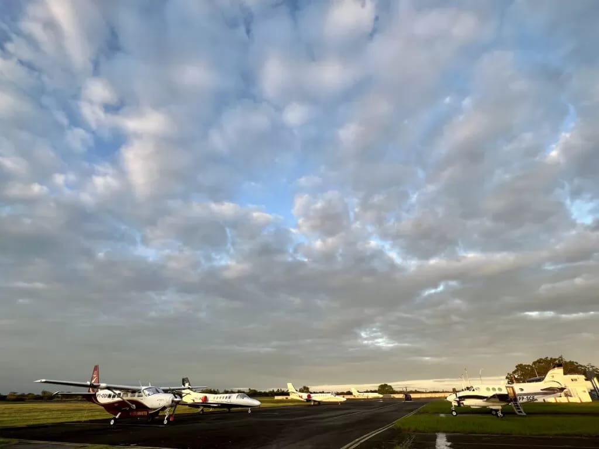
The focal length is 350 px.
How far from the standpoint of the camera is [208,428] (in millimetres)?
27922

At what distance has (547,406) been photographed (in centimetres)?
5531

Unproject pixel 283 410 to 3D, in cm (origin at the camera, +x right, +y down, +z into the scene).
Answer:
(-273, 3272, 6181)

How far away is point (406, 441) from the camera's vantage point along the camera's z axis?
20.0 meters

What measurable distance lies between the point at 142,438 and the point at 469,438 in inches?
789

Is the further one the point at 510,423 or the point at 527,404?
the point at 527,404

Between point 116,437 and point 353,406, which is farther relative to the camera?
point 353,406

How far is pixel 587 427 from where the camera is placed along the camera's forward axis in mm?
23062

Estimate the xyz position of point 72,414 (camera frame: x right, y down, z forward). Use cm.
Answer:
(-3040, 2554, 4706)

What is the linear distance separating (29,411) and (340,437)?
176 feet

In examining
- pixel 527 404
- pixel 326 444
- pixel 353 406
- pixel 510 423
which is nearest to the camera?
pixel 326 444

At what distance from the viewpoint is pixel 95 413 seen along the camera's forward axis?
54531 millimetres

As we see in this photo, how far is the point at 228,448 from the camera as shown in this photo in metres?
17.8

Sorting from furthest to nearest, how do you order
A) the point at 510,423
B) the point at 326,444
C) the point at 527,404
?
the point at 527,404 → the point at 510,423 → the point at 326,444

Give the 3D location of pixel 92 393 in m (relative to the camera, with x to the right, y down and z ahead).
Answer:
(-20.22, 16.50, 34.31)

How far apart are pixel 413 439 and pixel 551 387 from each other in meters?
35.9

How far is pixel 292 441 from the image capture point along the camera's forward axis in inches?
797

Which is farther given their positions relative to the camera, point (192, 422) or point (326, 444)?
point (192, 422)

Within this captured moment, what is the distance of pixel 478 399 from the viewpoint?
134 feet

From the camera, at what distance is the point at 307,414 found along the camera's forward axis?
153ft

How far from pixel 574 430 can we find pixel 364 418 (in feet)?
70.6

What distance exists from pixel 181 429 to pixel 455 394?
33.7 m

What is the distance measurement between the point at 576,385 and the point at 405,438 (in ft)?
237
